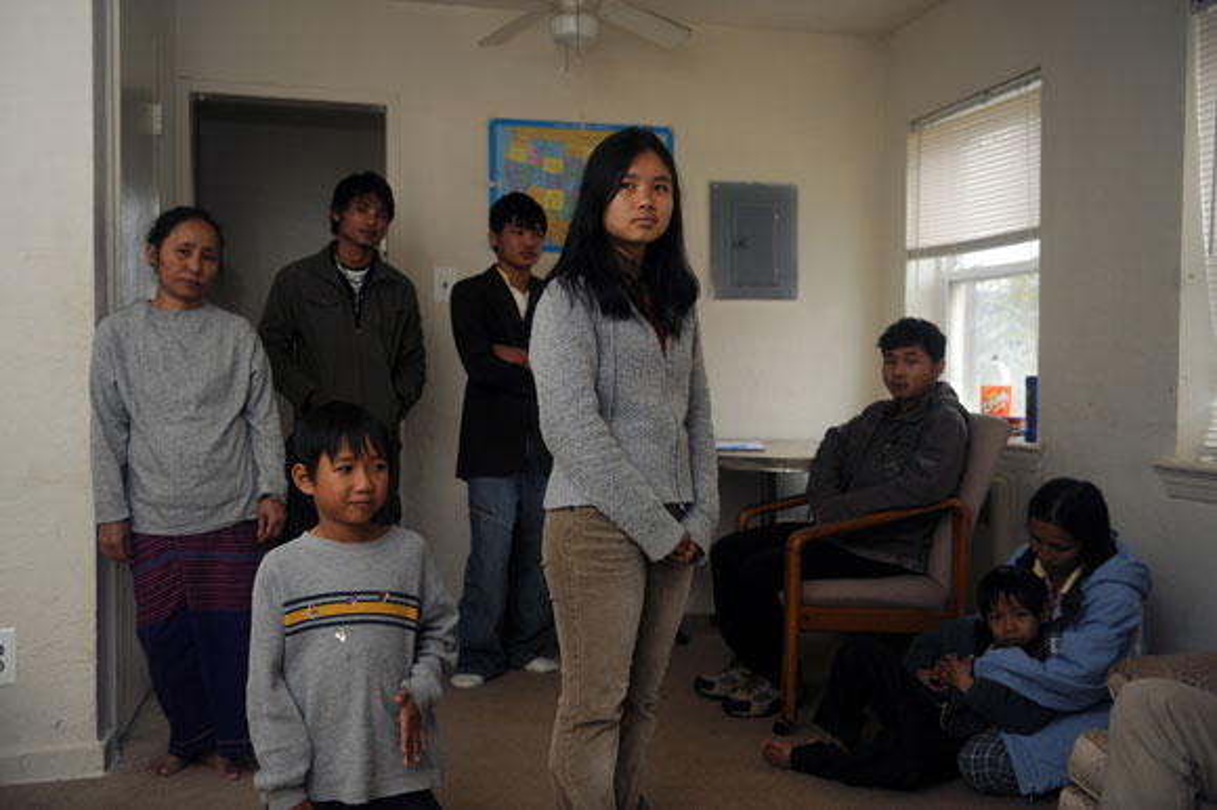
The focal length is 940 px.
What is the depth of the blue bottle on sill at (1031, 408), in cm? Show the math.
Edge pixels: (1031, 374), (1030, 443)
Real size ≈ 24.1 cm
Apparent size = √((1031 - 1030)² + (443 - 374)²) = 69 px
Depth = focal length · real size / apparent size = 940 · 24.1 / 69 = 328.3 cm
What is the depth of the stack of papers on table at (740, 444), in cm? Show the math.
Edge pixels: (715, 445), (764, 445)
Real size ≈ 19.2 cm
Apparent size = 764 - 715 = 49 px
Depth = focal length · real size / apparent size = 940 · 19.2 / 49 = 368.3 cm
